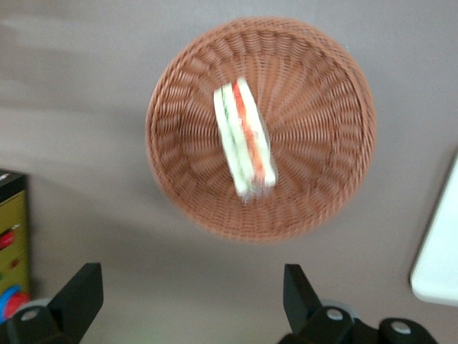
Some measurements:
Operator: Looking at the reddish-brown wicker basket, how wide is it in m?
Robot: 0.290m
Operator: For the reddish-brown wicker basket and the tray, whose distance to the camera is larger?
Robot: the tray
